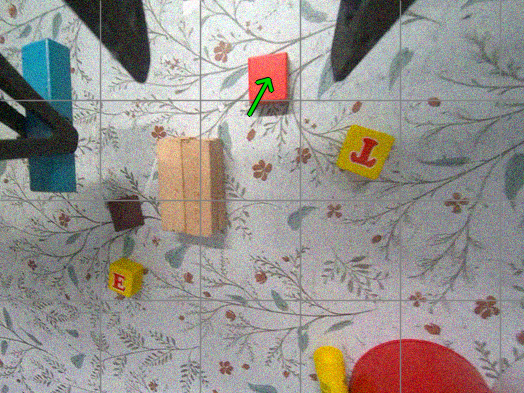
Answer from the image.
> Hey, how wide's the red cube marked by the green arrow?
0.030m.
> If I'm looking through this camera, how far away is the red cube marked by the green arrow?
0.196m.
